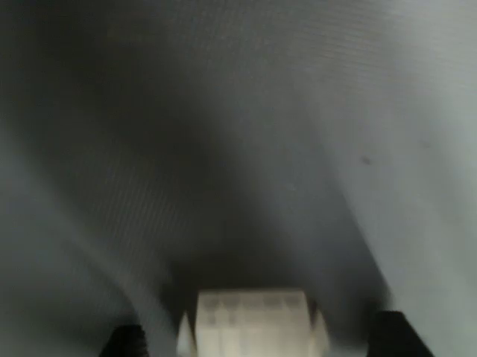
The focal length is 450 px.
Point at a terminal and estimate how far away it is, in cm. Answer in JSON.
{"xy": [252, 324], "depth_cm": 9.4}
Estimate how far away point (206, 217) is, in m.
0.092
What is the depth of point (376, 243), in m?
0.096
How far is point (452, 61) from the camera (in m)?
0.077
